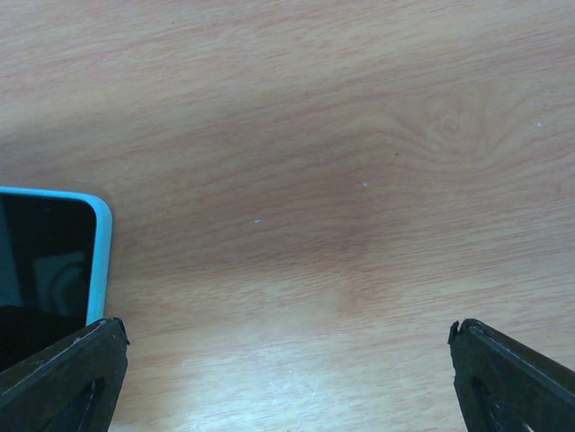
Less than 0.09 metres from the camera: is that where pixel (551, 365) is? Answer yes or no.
Yes.
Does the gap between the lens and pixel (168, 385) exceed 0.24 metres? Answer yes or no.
No.
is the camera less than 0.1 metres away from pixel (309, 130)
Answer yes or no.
No.
